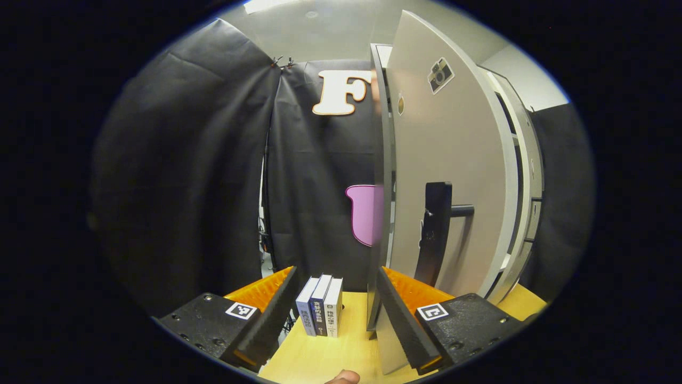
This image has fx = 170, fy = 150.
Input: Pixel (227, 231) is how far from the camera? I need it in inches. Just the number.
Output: 19.8
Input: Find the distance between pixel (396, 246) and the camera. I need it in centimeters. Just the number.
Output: 30.4
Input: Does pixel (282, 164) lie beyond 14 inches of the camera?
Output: Yes.
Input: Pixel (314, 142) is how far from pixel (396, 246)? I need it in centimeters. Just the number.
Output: 55.0
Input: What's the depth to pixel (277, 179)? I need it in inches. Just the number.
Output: 25.5
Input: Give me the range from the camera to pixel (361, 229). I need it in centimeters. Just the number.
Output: 65.6
